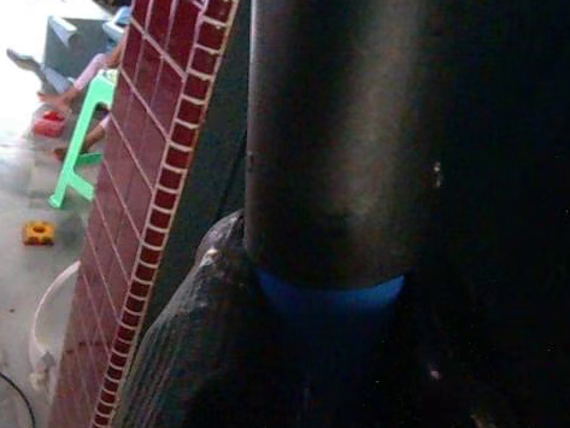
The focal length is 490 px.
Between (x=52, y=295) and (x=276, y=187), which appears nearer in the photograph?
(x=276, y=187)

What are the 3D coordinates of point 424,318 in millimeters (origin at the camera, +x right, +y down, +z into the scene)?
(17, 13, 61)

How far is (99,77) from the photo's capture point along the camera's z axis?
118.5 cm

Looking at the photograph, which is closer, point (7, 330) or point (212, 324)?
point (212, 324)

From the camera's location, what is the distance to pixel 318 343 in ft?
0.22

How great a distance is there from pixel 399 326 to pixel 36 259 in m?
1.25

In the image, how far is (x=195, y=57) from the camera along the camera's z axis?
1.021ft

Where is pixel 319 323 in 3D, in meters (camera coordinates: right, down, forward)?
(0.005, 0.014, 0.065)

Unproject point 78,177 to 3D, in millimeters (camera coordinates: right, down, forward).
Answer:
(-546, -96, 1272)

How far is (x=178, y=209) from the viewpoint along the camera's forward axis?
0.36 m

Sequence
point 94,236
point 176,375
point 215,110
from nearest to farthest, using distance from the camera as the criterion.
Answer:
point 176,375 → point 215,110 → point 94,236

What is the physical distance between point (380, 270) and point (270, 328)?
16 millimetres

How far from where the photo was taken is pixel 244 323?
0.191ft

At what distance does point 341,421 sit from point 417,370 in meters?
0.02

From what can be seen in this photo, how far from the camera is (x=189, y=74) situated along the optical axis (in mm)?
317

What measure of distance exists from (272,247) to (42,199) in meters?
1.45

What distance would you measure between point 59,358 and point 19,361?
10.4cm

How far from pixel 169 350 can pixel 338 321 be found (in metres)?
0.02

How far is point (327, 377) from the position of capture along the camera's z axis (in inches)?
2.74

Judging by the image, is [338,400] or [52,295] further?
[52,295]

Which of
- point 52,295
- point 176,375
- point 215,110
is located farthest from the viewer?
point 52,295

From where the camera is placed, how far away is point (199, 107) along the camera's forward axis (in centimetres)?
32.7

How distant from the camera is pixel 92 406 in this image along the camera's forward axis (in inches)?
20.23
